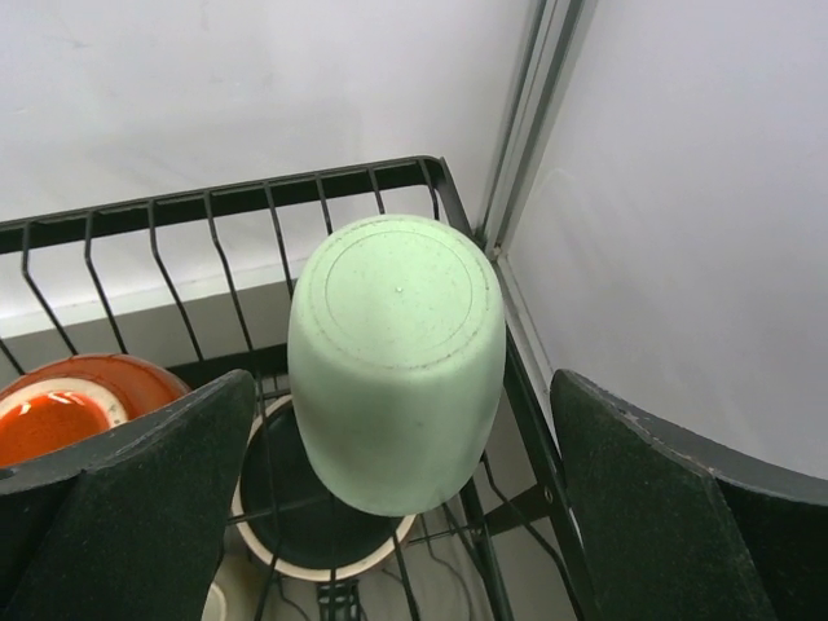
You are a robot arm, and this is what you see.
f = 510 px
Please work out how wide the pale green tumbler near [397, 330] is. 5.5 cm
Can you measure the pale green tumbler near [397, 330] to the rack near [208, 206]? 12.3 cm
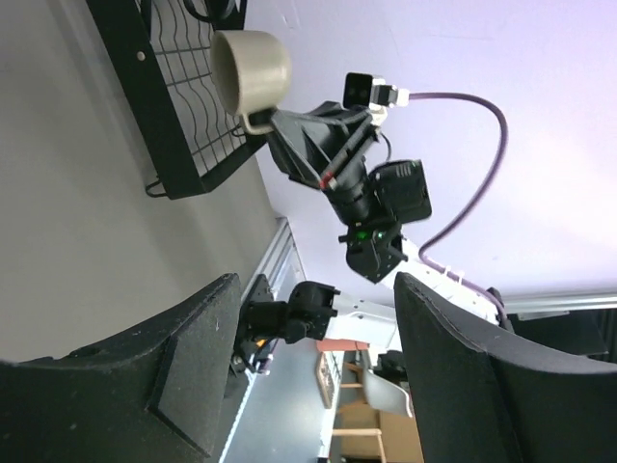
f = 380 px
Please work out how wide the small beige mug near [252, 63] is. 6.4 cm
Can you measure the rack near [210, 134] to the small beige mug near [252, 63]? 30.8 cm
